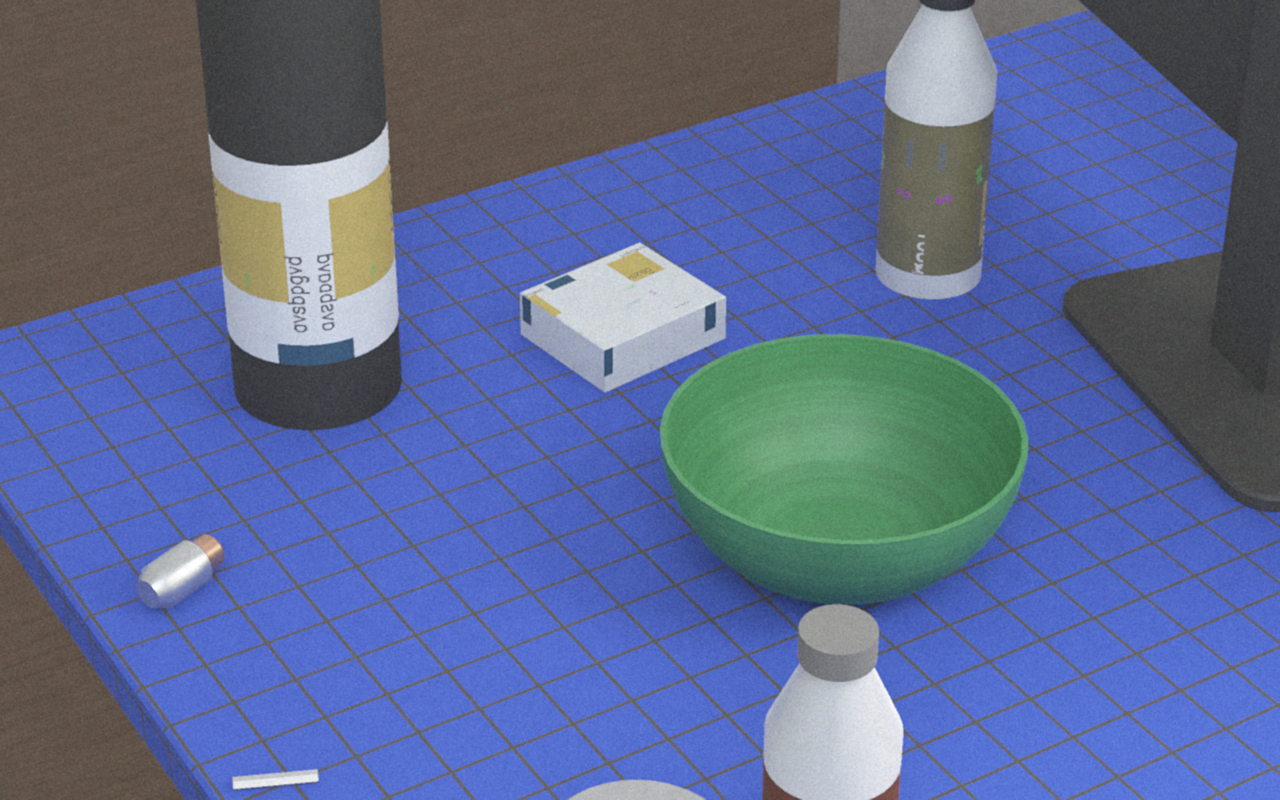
Depth-wise, of the bottle at pixel (833, 716) and the spot at pixel (971, 502), the nearer is the bottle at pixel (833, 716).
The extra depth of the spot at pixel (1147, 52) over the spot at pixel (971, 709) is 0.29 meters.
Of the spot at pixel (1153, 85) and the plug at pixel (179, 572), the more remote from the camera is the spot at pixel (1153, 85).
The estimated distance from the plug at pixel (179, 572) to the spot at pixel (1147, 52) is 0.61 meters.
The distance from the camera to the bowl at pixel (842, 464) is 1.38 meters.
